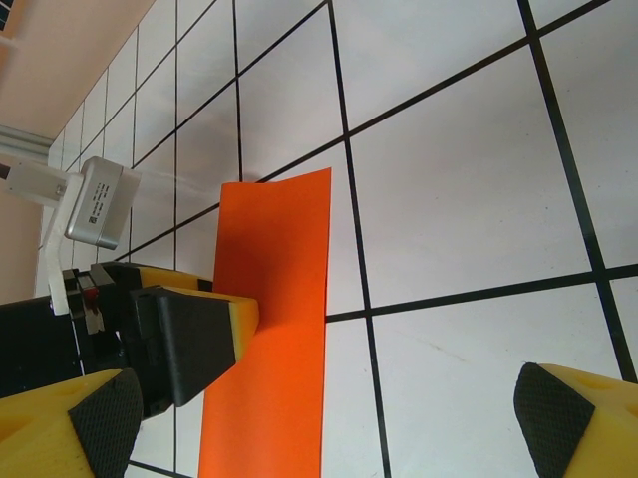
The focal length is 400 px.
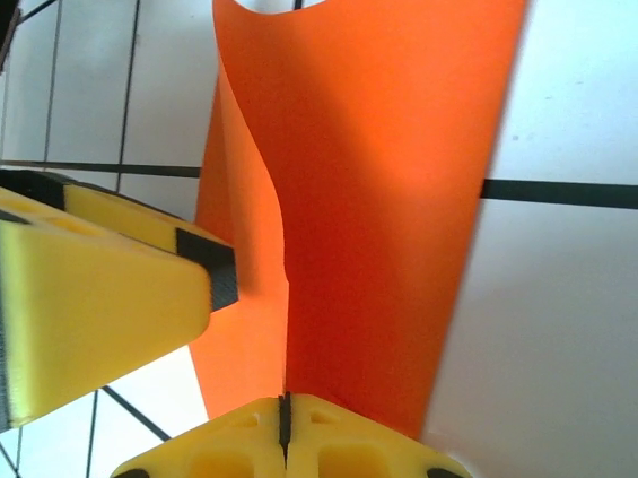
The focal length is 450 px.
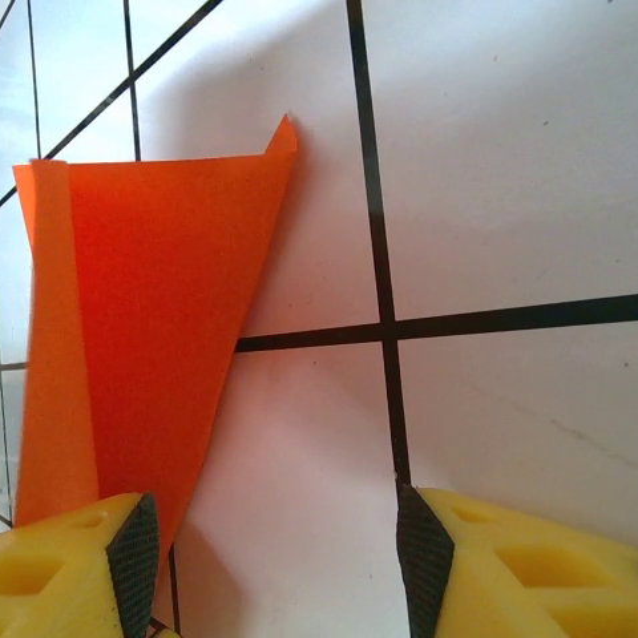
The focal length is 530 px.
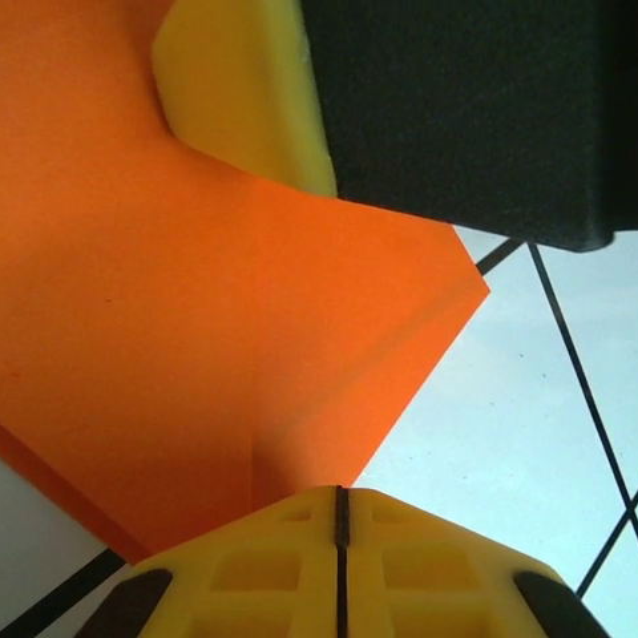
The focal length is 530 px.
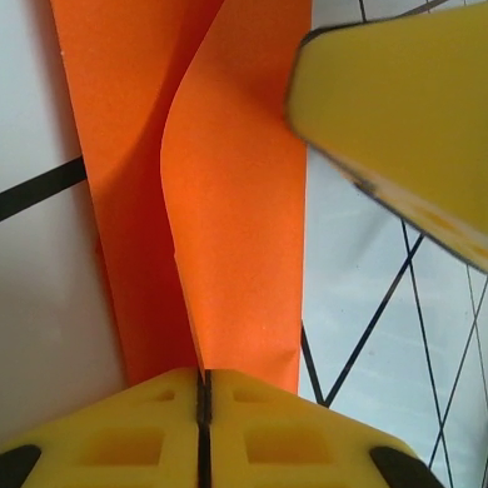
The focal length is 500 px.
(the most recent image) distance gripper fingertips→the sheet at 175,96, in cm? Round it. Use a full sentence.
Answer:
The sheet at 175,96 lies roughly 6 cm from the fingertips.
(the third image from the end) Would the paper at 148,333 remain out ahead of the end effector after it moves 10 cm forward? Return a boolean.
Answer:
false
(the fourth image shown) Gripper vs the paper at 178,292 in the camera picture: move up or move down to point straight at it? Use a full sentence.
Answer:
For the fingers to point right at the paper at 178,292, the wrist-cam view says move up.
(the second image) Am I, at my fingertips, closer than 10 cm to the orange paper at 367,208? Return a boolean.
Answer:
true
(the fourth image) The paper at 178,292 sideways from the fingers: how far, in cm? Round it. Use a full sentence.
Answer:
The sideways correction needed to align the end effector with the paper at 178,292 is 3 cm to the left.
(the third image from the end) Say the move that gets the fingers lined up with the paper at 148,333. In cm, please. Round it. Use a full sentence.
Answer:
Depth aside, aligning with the paper at 148,333 needs a move of 4 cm to the left and 0 cm up.
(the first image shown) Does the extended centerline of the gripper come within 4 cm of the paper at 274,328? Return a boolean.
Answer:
false
